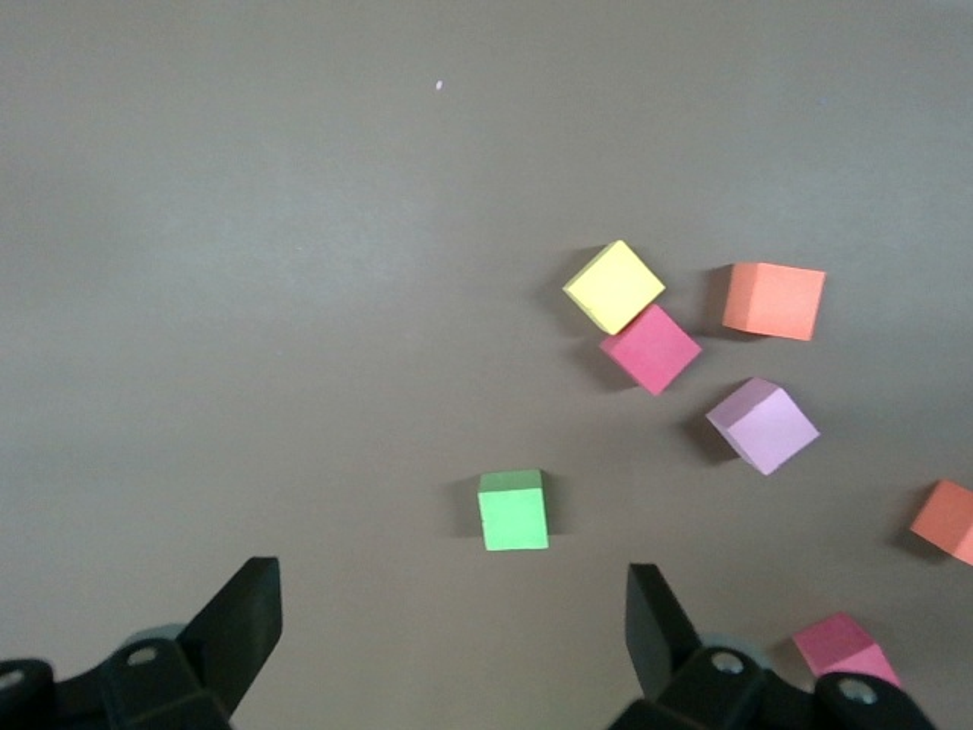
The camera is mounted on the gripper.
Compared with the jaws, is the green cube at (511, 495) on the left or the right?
right
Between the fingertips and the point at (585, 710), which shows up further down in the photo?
the point at (585, 710)
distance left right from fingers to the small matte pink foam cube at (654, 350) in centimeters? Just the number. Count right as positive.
15.6
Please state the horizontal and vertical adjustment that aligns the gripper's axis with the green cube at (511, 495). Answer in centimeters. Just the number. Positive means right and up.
(2.9, -8.7)
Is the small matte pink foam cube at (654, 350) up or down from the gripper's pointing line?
up
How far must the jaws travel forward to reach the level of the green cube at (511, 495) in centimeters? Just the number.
38.3
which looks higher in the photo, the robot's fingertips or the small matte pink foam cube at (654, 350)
the small matte pink foam cube at (654, 350)
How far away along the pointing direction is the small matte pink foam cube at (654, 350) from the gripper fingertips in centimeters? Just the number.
37.1
